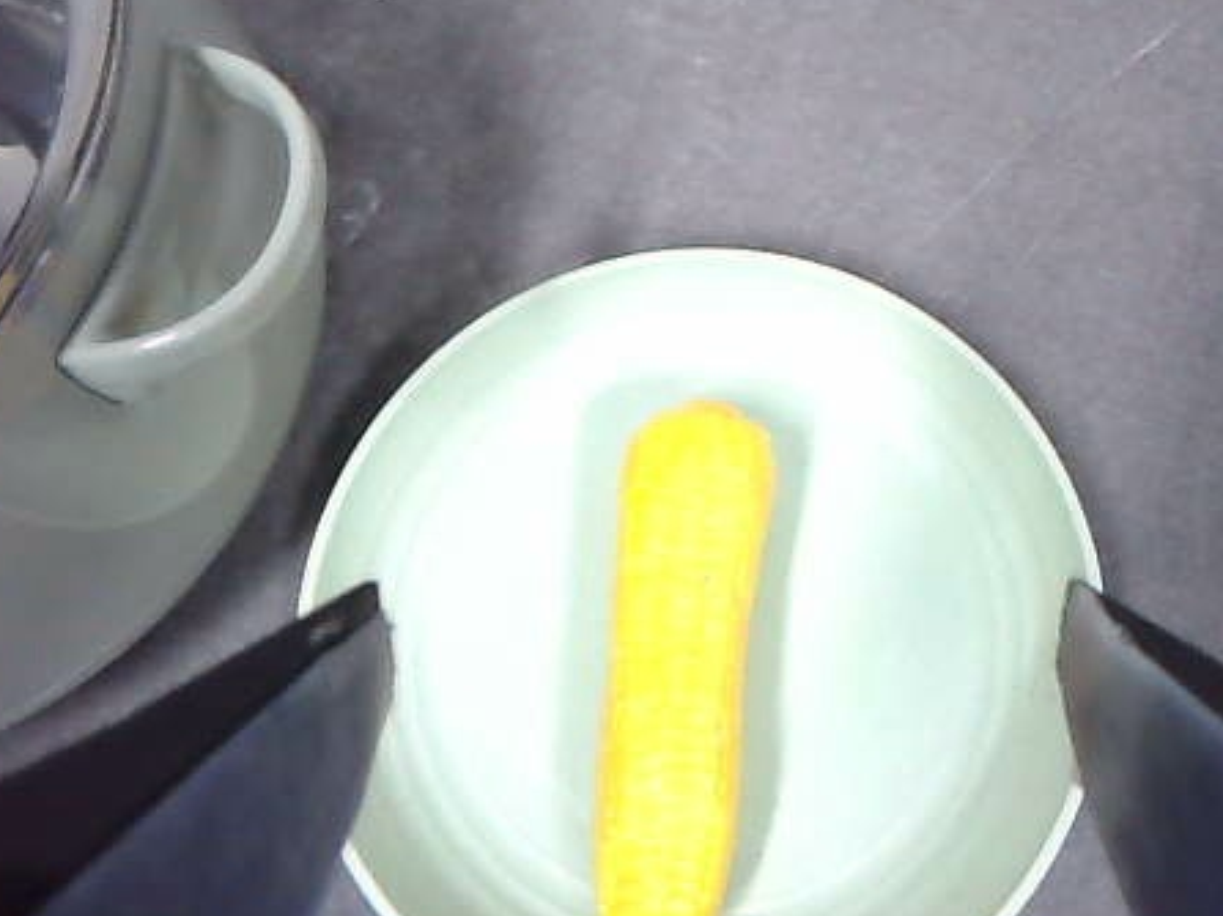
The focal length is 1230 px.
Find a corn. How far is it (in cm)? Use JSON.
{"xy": [695, 489], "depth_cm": 30.6}
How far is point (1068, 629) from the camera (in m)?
0.130
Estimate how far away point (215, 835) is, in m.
0.093
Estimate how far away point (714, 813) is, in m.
0.284
